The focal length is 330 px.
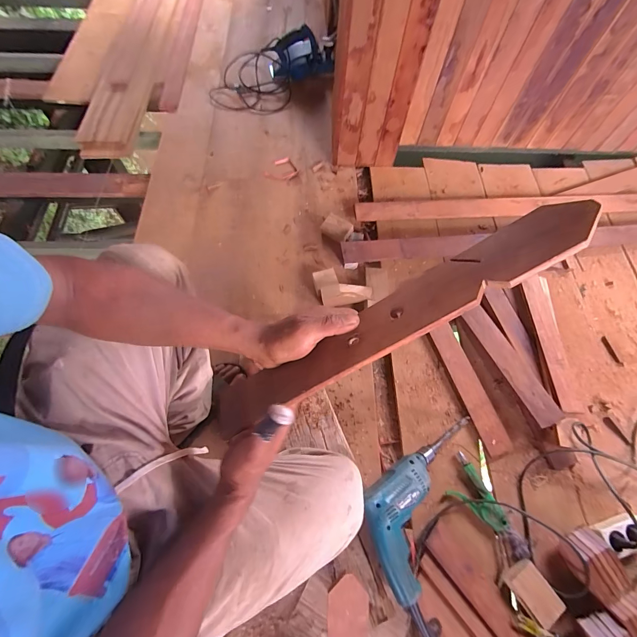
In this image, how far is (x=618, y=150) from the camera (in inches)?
45.47

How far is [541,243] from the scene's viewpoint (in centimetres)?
31.1

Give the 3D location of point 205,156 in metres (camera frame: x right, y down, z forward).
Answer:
(-0.386, -0.553, 1.113)

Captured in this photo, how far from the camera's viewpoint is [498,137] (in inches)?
44.46

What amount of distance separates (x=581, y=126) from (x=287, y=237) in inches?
41.61

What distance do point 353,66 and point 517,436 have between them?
1.014m

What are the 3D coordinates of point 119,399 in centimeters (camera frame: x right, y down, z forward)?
(-25.5, 10.3, 41.7)

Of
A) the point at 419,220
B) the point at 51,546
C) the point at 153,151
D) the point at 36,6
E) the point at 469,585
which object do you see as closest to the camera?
the point at 51,546

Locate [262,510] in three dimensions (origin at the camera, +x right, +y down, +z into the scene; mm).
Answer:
(-76, 260, 440)

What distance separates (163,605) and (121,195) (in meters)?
1.093

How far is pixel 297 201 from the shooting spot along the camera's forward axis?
1.060m

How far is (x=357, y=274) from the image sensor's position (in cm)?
97.0

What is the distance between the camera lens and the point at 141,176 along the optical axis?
1049mm

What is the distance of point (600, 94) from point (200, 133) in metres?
1.291

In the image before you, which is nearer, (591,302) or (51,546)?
(51,546)

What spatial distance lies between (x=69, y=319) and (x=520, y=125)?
4.461ft

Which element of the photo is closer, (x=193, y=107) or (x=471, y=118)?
(x=471, y=118)

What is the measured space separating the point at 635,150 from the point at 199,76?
1642mm

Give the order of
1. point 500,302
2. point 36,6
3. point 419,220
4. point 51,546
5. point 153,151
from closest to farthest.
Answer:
point 51,546
point 500,302
point 419,220
point 153,151
point 36,6

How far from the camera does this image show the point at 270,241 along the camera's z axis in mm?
1000

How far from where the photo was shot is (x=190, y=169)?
1111mm

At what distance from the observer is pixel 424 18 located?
0.748 m
